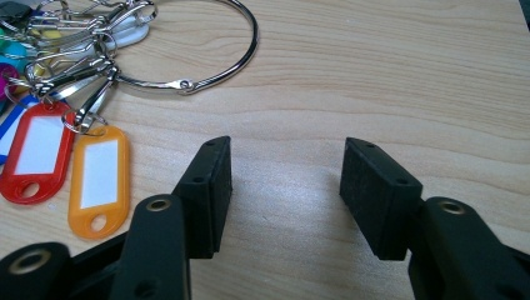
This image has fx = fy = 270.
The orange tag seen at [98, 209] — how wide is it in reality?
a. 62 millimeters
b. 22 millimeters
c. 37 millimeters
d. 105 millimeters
b
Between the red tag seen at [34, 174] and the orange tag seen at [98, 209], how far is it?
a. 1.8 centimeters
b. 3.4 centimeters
b
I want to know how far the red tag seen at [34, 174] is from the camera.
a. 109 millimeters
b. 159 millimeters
a
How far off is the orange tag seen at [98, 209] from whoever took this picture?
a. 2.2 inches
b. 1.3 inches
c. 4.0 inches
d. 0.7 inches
c
